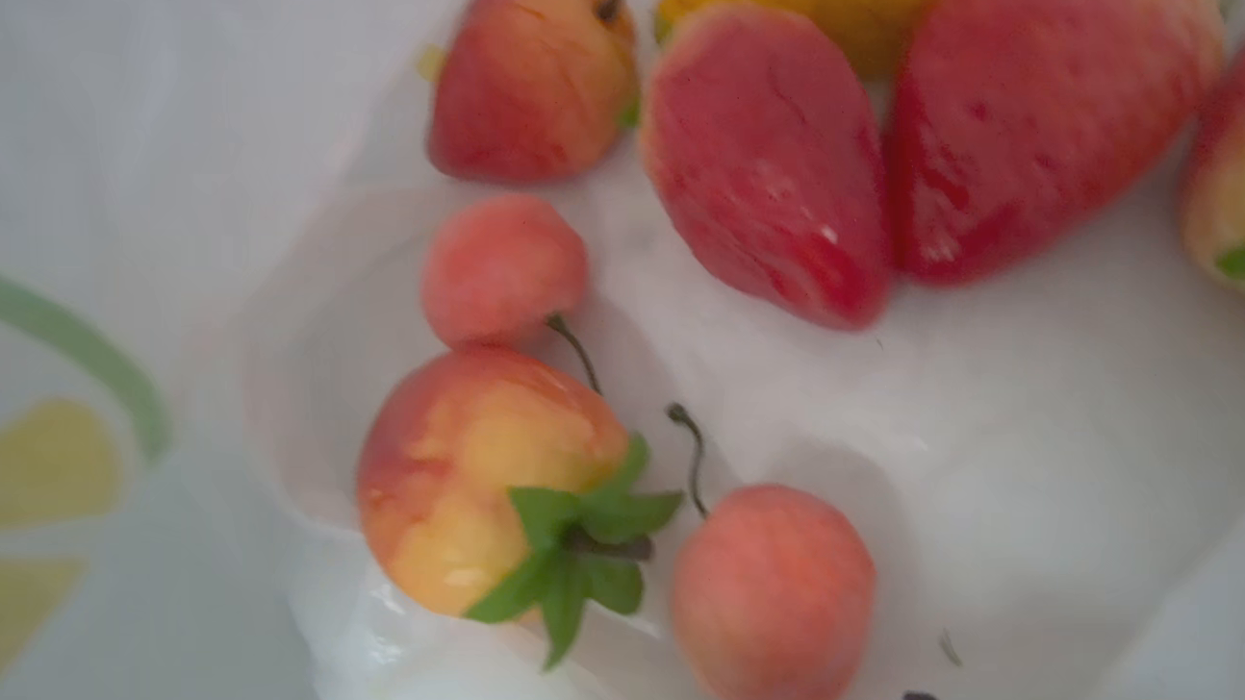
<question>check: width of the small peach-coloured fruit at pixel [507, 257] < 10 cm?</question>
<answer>Yes.</answer>
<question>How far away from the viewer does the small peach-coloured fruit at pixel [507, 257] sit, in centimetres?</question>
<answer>Roughly 16.5 cm.</answer>
